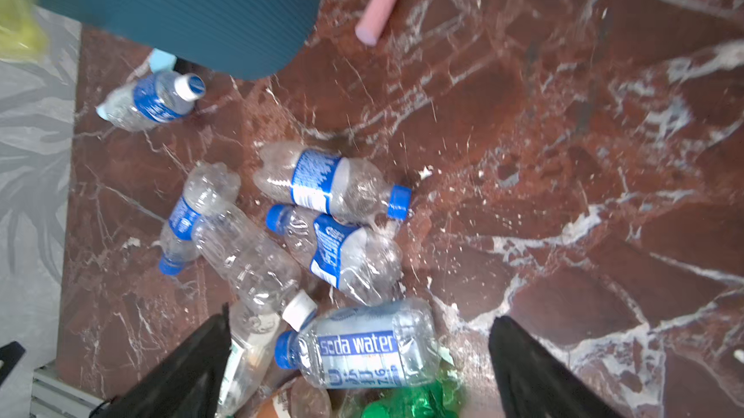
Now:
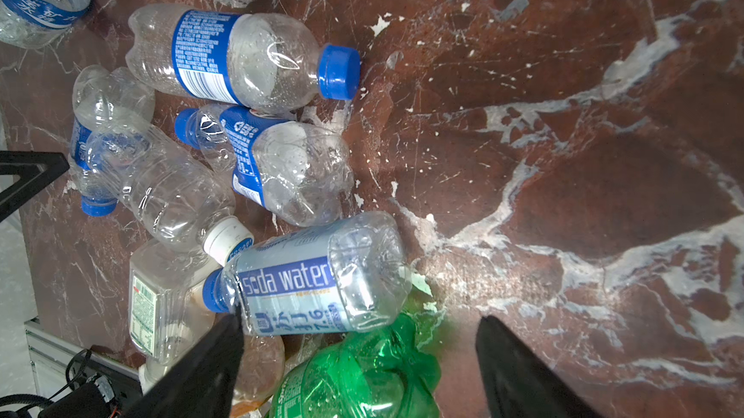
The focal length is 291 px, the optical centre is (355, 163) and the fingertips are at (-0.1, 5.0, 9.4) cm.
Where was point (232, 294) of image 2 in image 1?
[305, 352]
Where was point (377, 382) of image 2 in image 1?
out of view
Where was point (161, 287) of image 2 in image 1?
[247, 343]
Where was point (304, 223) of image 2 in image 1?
[370, 304]
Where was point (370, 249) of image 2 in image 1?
[420, 327]
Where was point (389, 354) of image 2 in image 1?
[428, 407]
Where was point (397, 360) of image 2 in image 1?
[433, 411]
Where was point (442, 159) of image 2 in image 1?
[463, 266]
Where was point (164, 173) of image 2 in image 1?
[260, 254]
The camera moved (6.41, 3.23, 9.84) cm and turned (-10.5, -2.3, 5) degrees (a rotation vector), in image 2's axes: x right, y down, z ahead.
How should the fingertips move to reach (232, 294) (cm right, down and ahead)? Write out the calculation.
Match in image 1: (305, 352)
Lens distortion: small
Corrected for the turn = (305, 352) rotated by (10.5, 2.3, -5) degrees = (334, 286)
Disparity in x = 334 - 232 = 102 px
Pixels from centre = 334 - 355 = -21 px
Depth = (focal length * move right - pixels from centre * move ahead) / disparity = (291 * 6.41 - (-21) * 9.84) / 102 = (1865.31 - (-206.64)) / 102 = 2071.95 / 102 = 20.3 cm
Right of the camera ~ -8.7 cm
Down from the camera ~ 8.6 cm
From the fingertips = (right, down, depth) - fingertips = (-8.7, 8.6, 20.3) - (-0.1, 5.0, 9.4) = (-8.6, 3.6, 10.9) cm
Between the fingers? no
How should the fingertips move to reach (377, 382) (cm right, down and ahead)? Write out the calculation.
Match in image 1: out of view, so can't triangulate
Depth ~ 15.4 cm
Right of the camera ~ 1.2 cm
Down from the camera ~ 10.9 cm
From the fingertips = (right, down, depth) - fingertips = (1.2, 10.9, 15.4) - (-0.1, 5.0, 9.4) = (1.3, 5.9, 6.0) cm
Between the fingers? no
